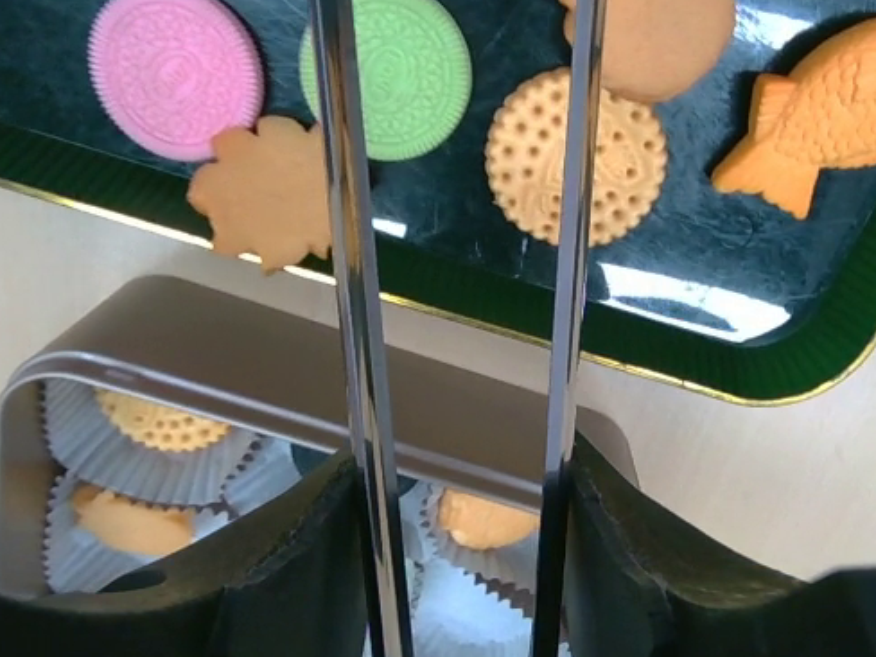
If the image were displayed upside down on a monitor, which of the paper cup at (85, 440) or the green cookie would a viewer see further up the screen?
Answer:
the paper cup
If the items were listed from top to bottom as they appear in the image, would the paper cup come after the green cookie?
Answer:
yes
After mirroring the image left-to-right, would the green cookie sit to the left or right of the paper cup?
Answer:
left
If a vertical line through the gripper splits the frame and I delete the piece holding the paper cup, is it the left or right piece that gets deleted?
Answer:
left
